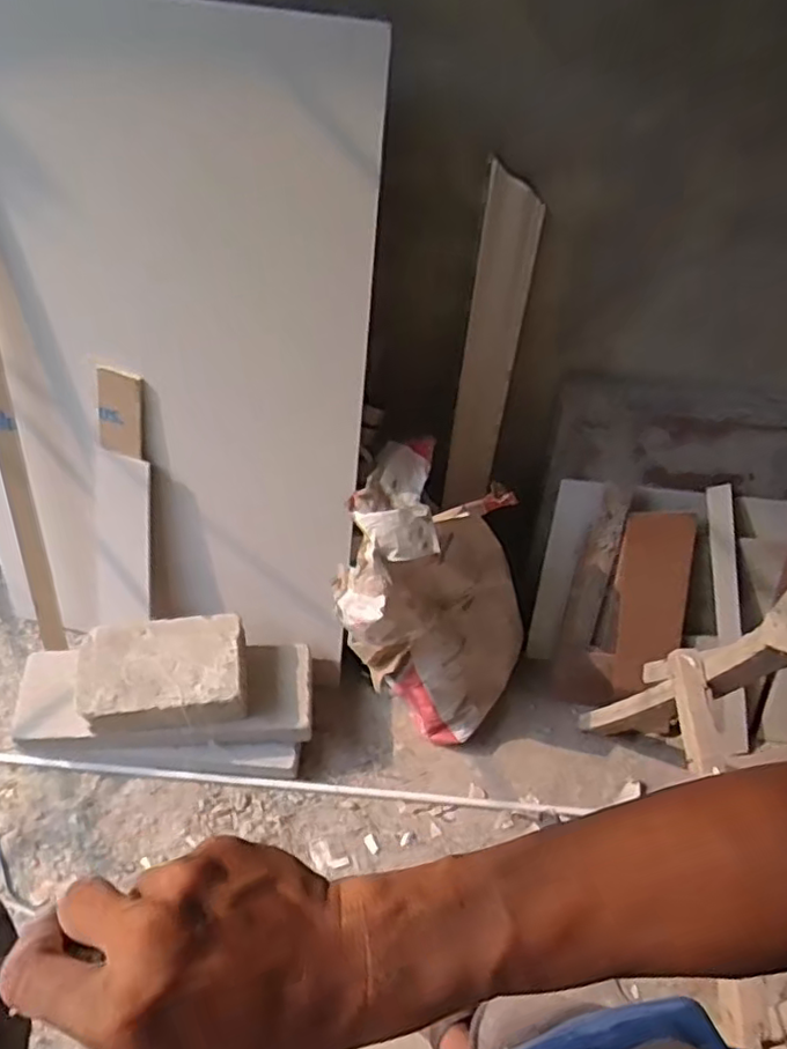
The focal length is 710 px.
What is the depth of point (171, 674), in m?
1.429
